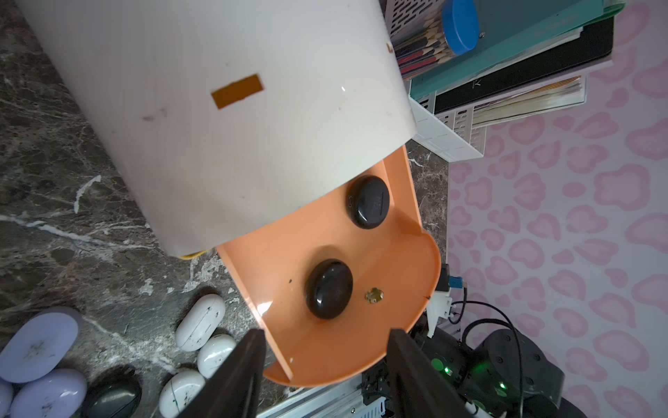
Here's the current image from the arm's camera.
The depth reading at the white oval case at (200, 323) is 29.0 centimeters.
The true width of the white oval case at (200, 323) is 3.9 centimeters.
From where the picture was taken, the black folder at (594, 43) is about 29.9 centimeters away.
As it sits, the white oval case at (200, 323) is 2.4 centimeters tall.
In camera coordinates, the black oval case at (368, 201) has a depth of 21.5 centimeters.
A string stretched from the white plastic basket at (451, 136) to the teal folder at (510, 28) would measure 23.7 centimeters.
